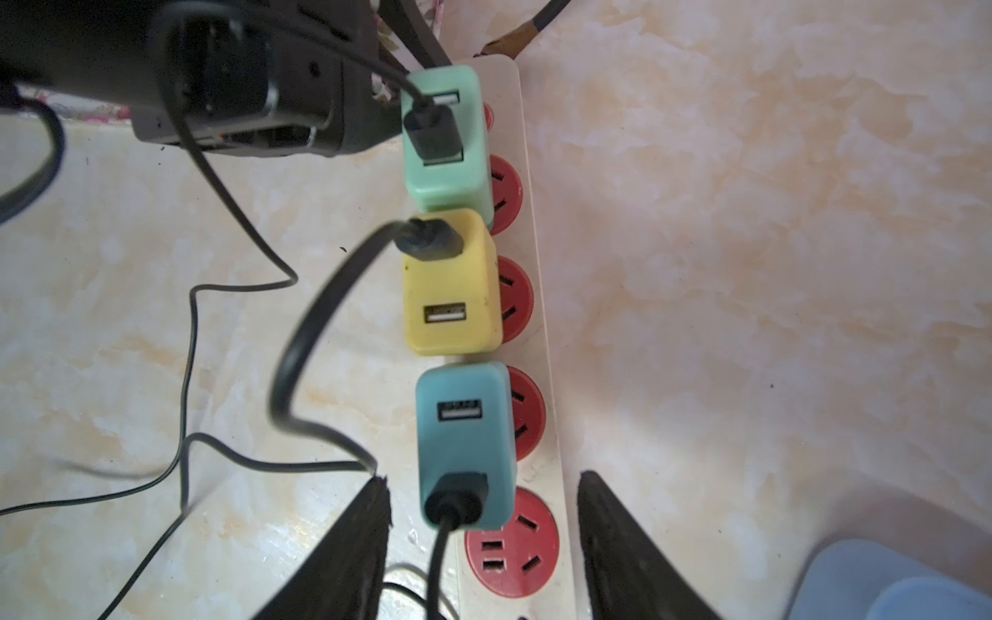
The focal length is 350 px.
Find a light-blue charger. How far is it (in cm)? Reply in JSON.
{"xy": [463, 392], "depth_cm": 9.8}
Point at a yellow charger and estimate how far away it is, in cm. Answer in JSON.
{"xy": [452, 321], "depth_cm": 10.1}
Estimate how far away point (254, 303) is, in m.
0.195
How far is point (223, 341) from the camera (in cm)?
19.3
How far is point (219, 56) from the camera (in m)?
0.080
